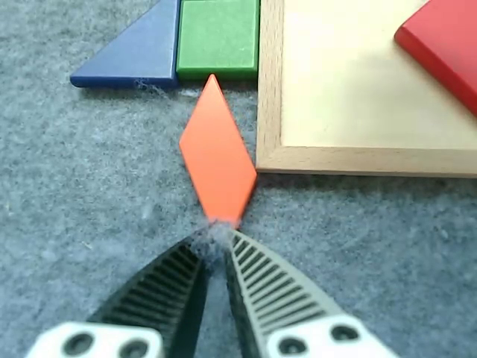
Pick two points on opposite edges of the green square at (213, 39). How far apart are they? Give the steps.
True span ≈ 3.3 cm
Opposite edges: (179, 39), (258, 39)
Span in the image = 258 − 179 = 79 px
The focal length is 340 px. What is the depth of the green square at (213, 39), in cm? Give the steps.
Distance from the camera = focal length × true span ÷ span in the image = 340 × 3.3 ÷ 79 = 14.2 cm
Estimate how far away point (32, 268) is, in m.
0.139
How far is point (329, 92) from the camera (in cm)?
14.4
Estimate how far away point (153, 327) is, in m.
0.082
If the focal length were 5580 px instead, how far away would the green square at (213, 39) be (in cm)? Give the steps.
Distance from the camera = focal length × true span ÷ span in the image = 5580 × 3.3 ÷ 79 = 233.1 cm
